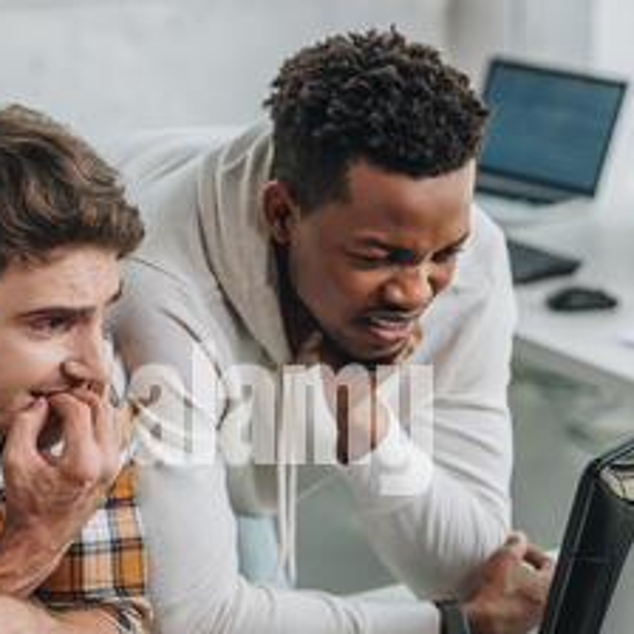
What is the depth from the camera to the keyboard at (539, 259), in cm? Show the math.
Edge pixels: (506, 242), (581, 265)
Actual size across the line of sight ≈ 14.3 cm
Size in the image = √((581 - 506)² + (265 - 242)²) = 78 px
Focal length ≈ 1600 px
Distance = focal length · actual size / size in the image = 1600 · 14.3 / 78 = 293.3 cm
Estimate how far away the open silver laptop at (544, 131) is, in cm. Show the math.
Edge pixels: (482, 92), (627, 92)
Actual size across the line of sight ≈ 29.5 cm
Size in the image = 627 - 482 = 145 px
Distance = focal length · actual size / size in the image = 1600 · 29.5 / 145 = 325.5 cm
